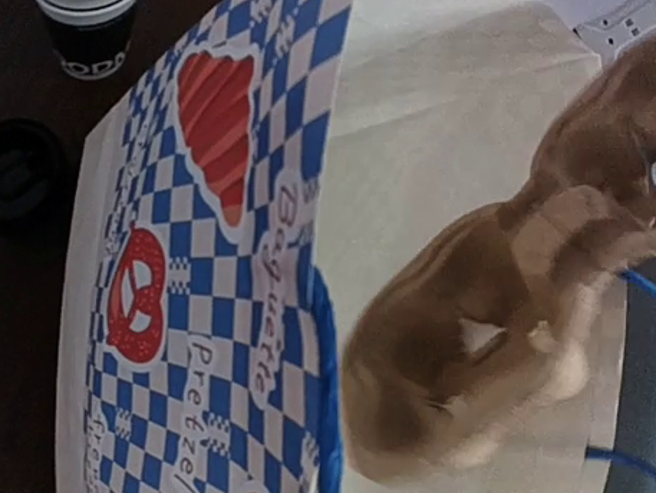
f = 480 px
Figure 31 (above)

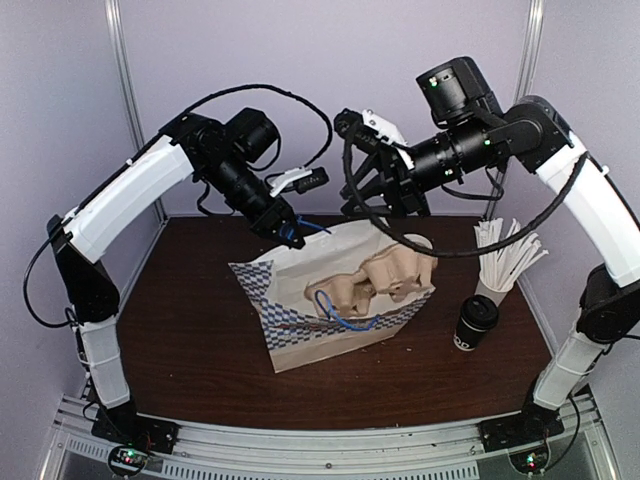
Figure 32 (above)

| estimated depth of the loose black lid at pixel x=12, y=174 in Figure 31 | 0.31 metres |
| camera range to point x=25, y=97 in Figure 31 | 0.34 metres |
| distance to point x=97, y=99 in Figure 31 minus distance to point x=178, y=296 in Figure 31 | 0.21 metres |
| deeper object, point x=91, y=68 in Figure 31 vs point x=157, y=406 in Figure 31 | point x=91, y=68 in Figure 31 |
